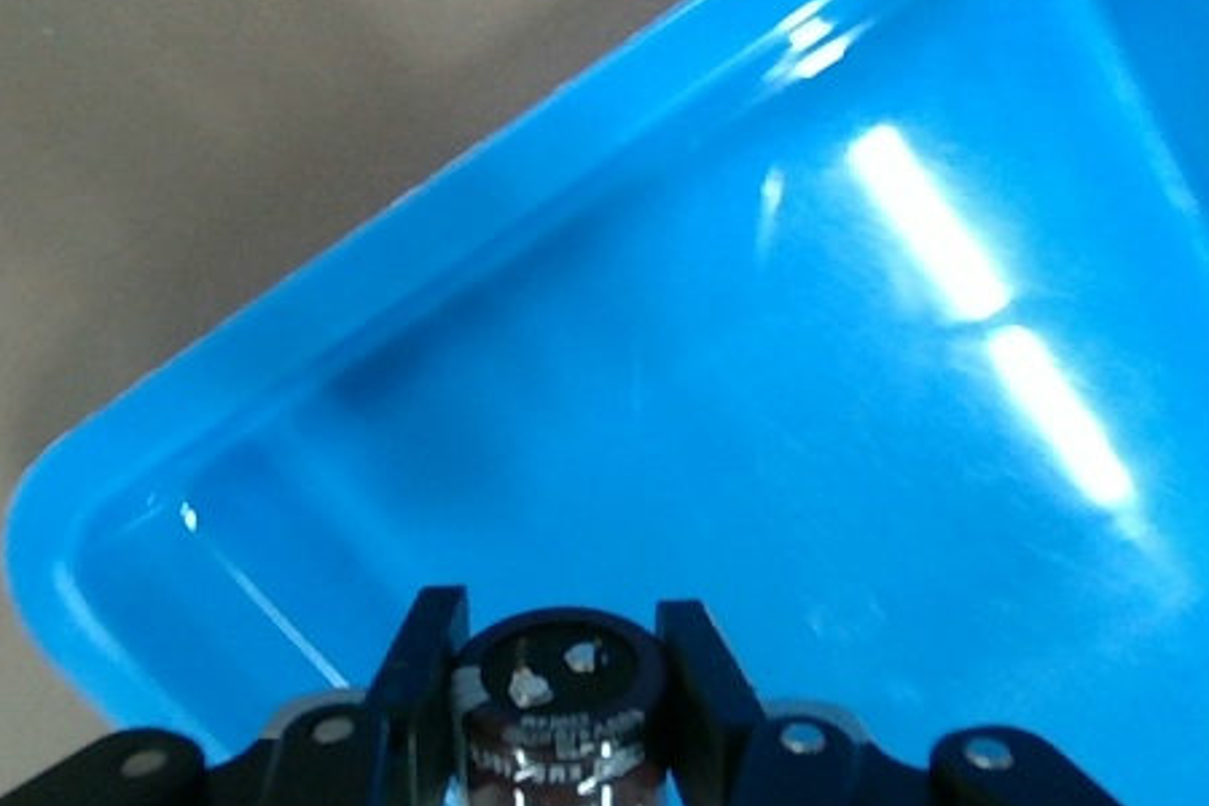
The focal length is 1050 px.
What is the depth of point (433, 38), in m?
0.196
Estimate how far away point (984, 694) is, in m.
0.244
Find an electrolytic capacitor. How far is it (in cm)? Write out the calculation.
Location: (557, 767)
Opposite edges: (458, 767), (664, 767)
Apparent size = 664 - 458 = 206 px
True size ≈ 2.6 cm
Depth = focal length · true size / apparent size = 1050 · 2.6 / 206 = 13.3 cm
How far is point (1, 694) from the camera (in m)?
0.242
